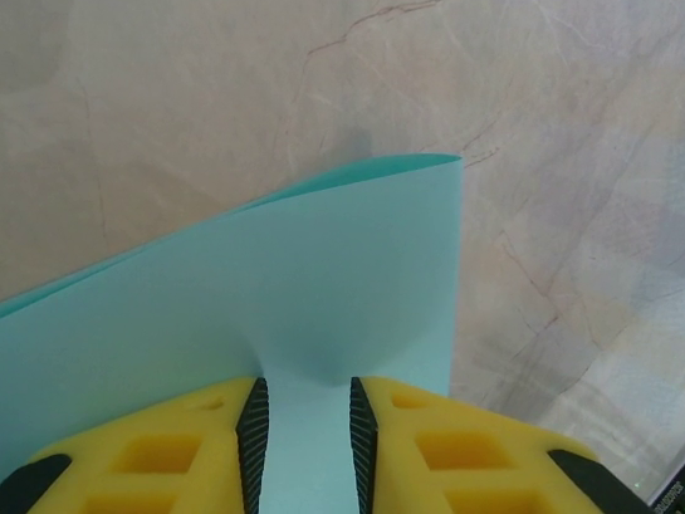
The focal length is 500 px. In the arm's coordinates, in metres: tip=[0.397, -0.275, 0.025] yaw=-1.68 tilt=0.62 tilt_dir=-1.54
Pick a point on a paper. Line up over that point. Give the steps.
Paper: pixel (318, 284)
Spot straight below the gripper: (295, 389)
Gap right in the image ~ 0.004 m
Gap up in the image ~ 0.023 m
Image right, in the arm's axes = (cos(yaw), sin(yaw)) = (cos(-1.68), sin(-1.68)) = (-0.109, -0.994)
Image up, in the arm's axes = (-sin(yaw), cos(yaw)) = (0.994, -0.109)
Move = gap right * image right + gap up * image up = 0.004 * (-0.109, -0.994) + 0.023 * (0.994, -0.109) = (0.022, -0.006) m
Goal = tip + move = (0.397, -0.275) + (0.022, -0.006) = (0.419, -0.281) m
Distance to move = sqrt(0.022**2 + (-0.006)**2) = 0.023 m
Lined up before the move (within 0.02 m)? 0.023 >= 0.02, so no
